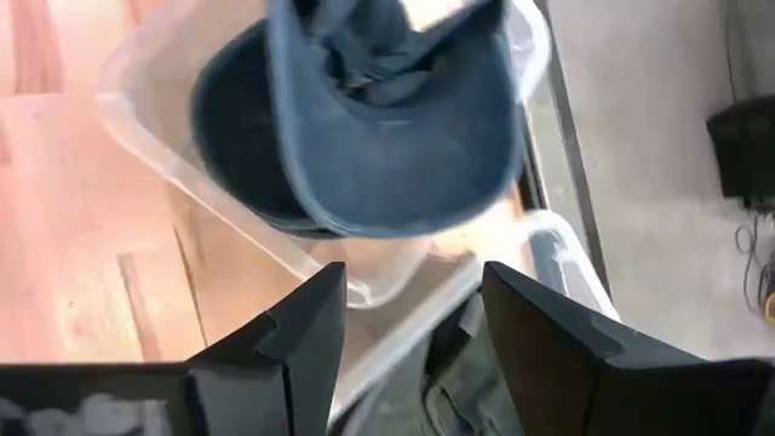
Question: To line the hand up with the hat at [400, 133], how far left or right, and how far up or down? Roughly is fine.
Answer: Left: 0 cm, then up: 2 cm.

